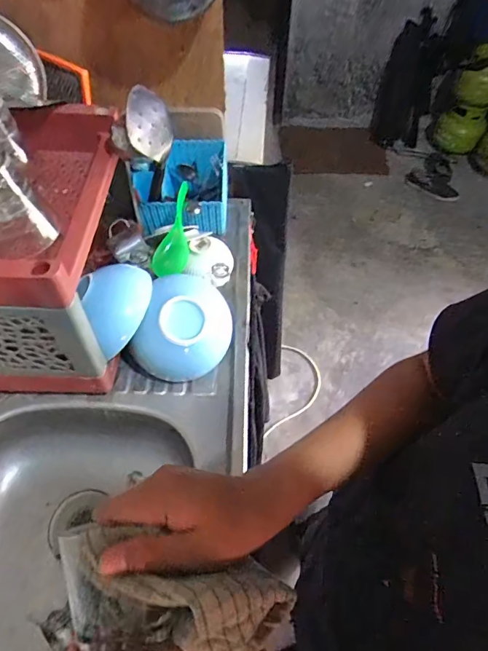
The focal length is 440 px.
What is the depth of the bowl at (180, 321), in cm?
71.3
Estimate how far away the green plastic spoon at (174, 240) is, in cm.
79.0
